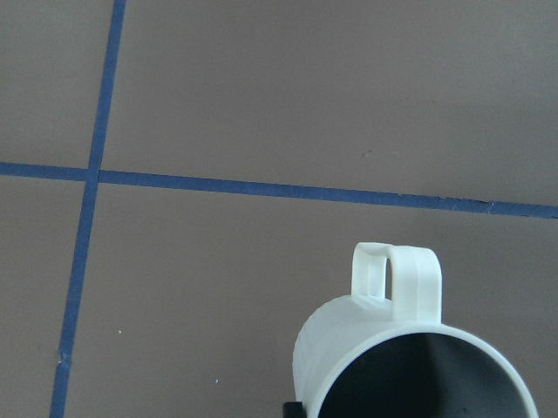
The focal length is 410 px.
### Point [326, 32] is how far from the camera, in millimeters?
327 millimetres

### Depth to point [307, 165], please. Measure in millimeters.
312 millimetres

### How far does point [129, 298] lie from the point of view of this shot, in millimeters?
296 millimetres

